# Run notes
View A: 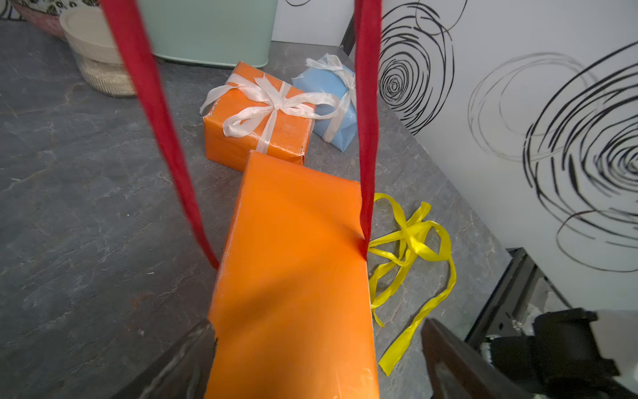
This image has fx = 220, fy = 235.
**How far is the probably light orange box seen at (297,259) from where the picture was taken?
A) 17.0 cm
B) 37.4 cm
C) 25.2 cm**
A) 17.0 cm

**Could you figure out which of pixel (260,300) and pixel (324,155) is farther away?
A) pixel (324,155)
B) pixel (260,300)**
A) pixel (324,155)

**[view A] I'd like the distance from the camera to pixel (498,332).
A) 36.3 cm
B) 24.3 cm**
A) 36.3 cm

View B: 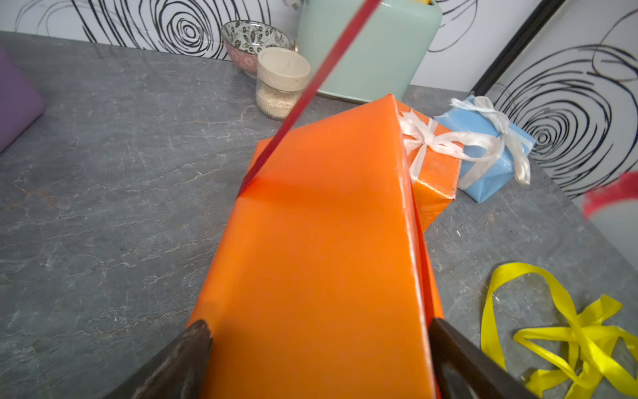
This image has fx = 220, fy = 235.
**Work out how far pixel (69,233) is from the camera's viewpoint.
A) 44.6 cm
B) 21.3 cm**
B) 21.3 cm

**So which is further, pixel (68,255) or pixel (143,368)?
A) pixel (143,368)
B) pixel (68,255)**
B) pixel (68,255)

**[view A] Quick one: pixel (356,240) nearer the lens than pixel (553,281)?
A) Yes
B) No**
A) Yes

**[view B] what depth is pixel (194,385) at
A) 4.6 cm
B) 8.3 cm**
B) 8.3 cm

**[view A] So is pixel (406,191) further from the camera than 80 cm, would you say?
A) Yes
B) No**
B) No

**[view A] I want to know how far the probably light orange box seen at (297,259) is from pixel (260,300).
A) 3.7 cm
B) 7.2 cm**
A) 3.7 cm

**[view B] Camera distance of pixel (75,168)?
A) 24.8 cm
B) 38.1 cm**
A) 24.8 cm

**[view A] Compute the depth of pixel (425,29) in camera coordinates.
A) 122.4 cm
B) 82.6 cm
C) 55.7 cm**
C) 55.7 cm

